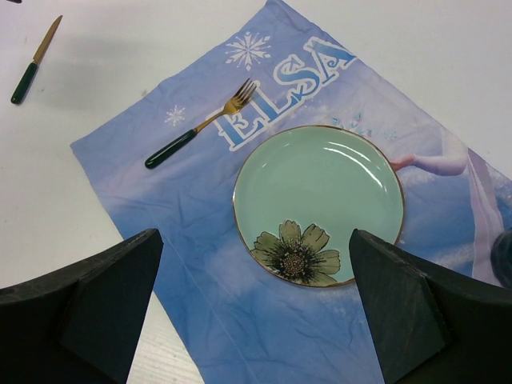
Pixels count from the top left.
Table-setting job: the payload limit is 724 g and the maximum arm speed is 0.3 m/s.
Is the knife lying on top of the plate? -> No, the knife is lying on the white surface, away from the plate.
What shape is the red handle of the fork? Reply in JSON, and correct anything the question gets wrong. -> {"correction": "The fork's handle is not red; it is dark green or black.", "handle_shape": "long and slender"}
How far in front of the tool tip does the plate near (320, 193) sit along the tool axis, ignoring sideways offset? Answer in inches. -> 6.7 in
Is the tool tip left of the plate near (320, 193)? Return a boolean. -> true
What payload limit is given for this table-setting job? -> The payload limit is 724 g.
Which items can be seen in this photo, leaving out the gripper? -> A plate, a fork, a knife and a blue printed cloth on a white surface are in view, along with part of a dark object at the right edge.
